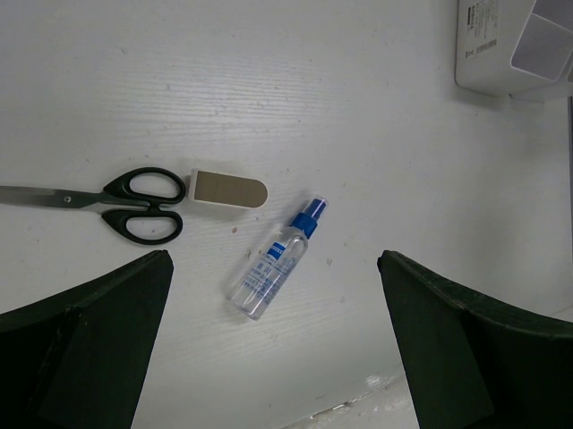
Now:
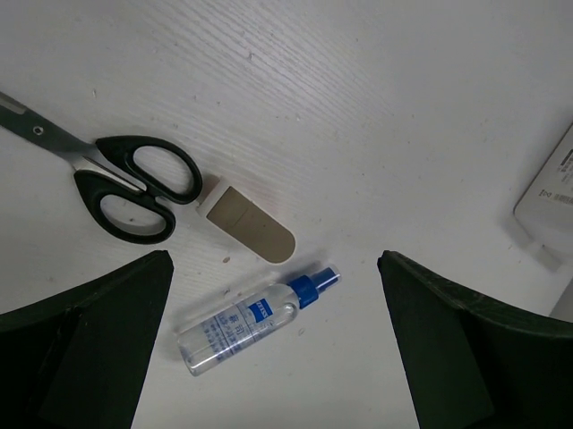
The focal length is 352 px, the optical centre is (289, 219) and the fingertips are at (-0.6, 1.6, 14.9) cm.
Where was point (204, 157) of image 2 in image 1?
[176, 164]
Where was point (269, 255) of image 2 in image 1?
[251, 203]
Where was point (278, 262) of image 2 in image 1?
[263, 206]
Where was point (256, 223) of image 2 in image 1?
[229, 185]
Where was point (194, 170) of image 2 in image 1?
[174, 177]
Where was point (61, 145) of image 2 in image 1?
[85, 201]
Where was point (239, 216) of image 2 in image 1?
[215, 186]
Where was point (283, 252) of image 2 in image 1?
[261, 196]
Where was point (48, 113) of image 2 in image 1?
[68, 185]
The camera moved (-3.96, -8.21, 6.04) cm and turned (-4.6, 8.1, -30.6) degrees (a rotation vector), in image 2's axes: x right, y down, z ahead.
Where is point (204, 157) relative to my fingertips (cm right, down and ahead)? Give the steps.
Match in image 1: (176, 164)
Lens distortion: small
Corrected for the turn = (176, 164) rotated by (4.6, -8.1, 30.6) degrees = (173, 65)
Shift in y = 65 - 157 = -92 px
Pixels from centre = 65 - 219 = -154 px
Depth = (focal length · move down - pixels from centre · move ahead) / shift = (352 · (-8.21) - (-154) · 6.04) / (-92) = (-2889.92 - (-930.16)) / (-92) = -1959.76 / (-92) = 21.3 cm
Right of the camera = (x - centre x) · depth / focal length = (204 - 289) · 21.3 / 352 = -5.1 cm
Down from the camera = (y - centre y) · depth / focal length = (157 - 219) · 21.3 / 352 = -3.8 cm
From the fingertips = (right, down, depth) - fingertips = (-5.1, -3.8, 21.3) - (-0.6, 1.6, 14.9) = (-4.5, -5.4, 6.4) cm
Would the fingertips close on that exact spot? no
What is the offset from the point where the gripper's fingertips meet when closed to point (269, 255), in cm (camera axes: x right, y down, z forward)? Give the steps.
Match in image 1: (251, 203)
Lens distortion: small
Corrected for the turn = (251, 203) rotated by (4.6, -8.1, 30.6) degrees = (223, 144)
Shift in y = 144 - 255 = -111 px
Pixels from centre = 144 - 219 = -75 px
Depth = (focal length · move down - pixels from centre · move ahead) / shift = (352 · (-8.21) - (-75) · 6.04) / (-111) = (-2889.92 - (-453)) / (-111) = -2436.92 / (-111) = 22.0 cm
Right of the camera = (x - centre x) · depth / focal length = (269 - 289) · 22.0 / 352 = -1.2 cm
Down from the camera = (y - centre y) · depth / focal length = (255 - 219) · 22.0 / 352 = 2.2 cm
From the fingertips = (right, down, depth) - fingertips = (-1.2, 2.2, 22.0) - (-0.6, 1.6, 14.9) = (-0.6, 0.6, 7.1) cm
Would the fingertips close on that exact spot? no
